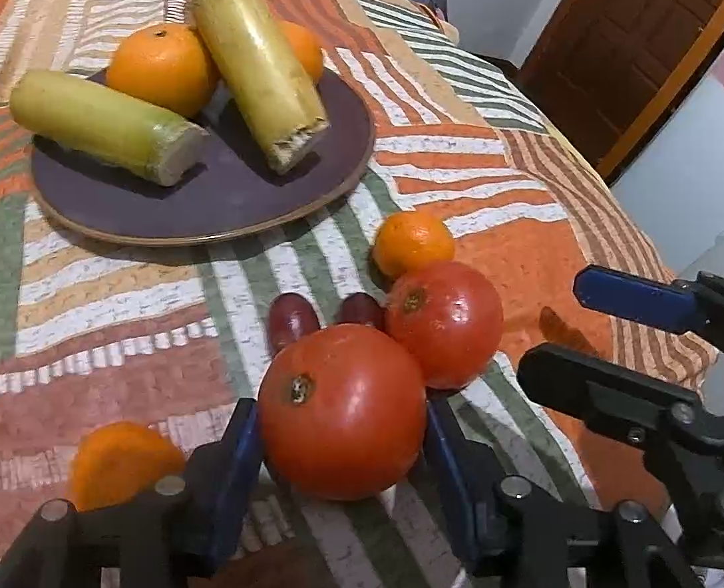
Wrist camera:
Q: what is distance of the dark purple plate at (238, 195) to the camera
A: around 7.2 inches
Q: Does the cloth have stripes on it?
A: Yes, it does.
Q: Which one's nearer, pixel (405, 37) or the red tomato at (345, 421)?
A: the red tomato at (345, 421)
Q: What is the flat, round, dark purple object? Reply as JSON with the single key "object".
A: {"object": "plate"}
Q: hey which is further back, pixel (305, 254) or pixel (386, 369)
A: pixel (305, 254)
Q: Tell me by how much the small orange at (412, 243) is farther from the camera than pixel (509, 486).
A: around 3.4 inches
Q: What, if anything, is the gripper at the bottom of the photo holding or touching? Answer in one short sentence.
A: The gripper has its jaws on either side of a red tomato and appears to be holding it.
